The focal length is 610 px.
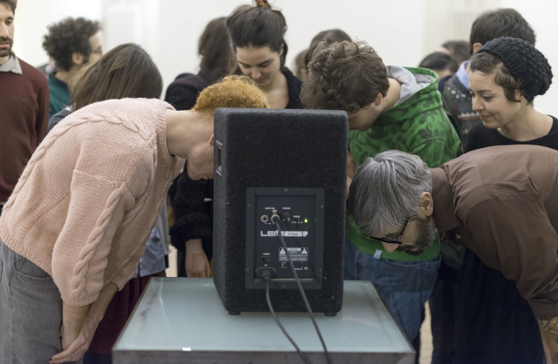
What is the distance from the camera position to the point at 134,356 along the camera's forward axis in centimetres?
92

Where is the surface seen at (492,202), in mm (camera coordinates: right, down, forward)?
(420, 41, 1198)

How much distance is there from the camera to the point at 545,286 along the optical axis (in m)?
1.24

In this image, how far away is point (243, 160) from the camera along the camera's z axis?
3.29ft

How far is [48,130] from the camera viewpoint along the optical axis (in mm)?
2135

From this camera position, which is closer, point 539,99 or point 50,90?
point 50,90

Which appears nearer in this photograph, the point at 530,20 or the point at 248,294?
the point at 248,294

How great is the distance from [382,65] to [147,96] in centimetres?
68

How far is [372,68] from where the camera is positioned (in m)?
1.50

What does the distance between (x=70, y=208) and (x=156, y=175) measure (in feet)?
0.69

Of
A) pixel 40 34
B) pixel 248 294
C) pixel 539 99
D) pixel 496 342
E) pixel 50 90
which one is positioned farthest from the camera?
pixel 40 34

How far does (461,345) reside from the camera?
170cm

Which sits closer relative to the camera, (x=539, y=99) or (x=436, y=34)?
(x=539, y=99)

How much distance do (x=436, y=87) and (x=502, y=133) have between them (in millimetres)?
207

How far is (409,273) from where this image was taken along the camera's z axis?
5.22 feet

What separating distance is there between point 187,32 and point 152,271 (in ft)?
12.8

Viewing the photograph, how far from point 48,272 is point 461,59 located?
310cm

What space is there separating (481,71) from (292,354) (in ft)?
3.01

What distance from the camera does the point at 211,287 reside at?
48.6 inches

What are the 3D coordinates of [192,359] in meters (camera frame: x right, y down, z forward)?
(-0.13, 0.27, 0.92)

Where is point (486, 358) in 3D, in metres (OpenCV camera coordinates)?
(0.57, 0.48, 1.68)

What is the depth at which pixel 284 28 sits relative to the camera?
1906 mm

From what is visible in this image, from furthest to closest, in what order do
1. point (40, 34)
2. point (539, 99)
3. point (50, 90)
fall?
point (40, 34), point (539, 99), point (50, 90)
